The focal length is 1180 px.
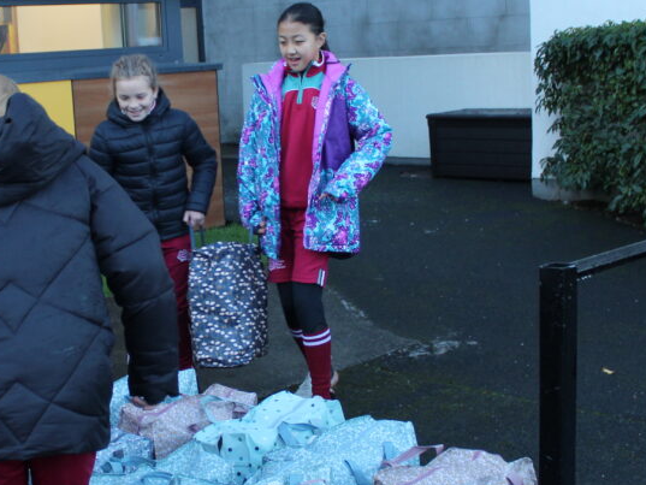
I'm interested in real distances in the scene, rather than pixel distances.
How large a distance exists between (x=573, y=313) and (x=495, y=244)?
6770 mm

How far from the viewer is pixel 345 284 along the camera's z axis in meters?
7.93

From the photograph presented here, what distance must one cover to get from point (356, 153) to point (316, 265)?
51cm

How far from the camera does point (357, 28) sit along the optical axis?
1548cm

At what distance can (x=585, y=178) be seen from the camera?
32.3 feet

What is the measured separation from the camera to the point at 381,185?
12471mm

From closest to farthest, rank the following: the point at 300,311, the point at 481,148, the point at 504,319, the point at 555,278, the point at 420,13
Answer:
the point at 555,278 < the point at 300,311 < the point at 504,319 < the point at 481,148 < the point at 420,13

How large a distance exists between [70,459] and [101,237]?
55 cm

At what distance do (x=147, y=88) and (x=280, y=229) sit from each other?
0.83 m

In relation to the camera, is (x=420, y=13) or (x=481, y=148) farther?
(x=420, y=13)

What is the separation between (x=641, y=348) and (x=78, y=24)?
4777 mm

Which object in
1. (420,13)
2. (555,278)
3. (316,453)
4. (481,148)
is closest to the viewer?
(555,278)

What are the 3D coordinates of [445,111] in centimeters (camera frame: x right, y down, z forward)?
(139, -150, 1361)

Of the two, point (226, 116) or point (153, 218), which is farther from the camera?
point (226, 116)

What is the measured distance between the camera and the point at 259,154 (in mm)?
5028

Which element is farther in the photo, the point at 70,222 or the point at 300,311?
the point at 300,311

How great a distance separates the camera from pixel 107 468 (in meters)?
3.61

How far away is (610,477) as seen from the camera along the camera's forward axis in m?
4.54

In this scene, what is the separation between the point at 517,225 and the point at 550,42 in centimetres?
172

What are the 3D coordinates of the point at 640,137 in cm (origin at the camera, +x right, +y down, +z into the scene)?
(236, -79, 904)

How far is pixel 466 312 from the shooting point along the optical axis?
280 inches

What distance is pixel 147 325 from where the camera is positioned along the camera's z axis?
2975mm

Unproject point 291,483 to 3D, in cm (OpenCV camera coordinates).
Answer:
(-9, 68, 337)
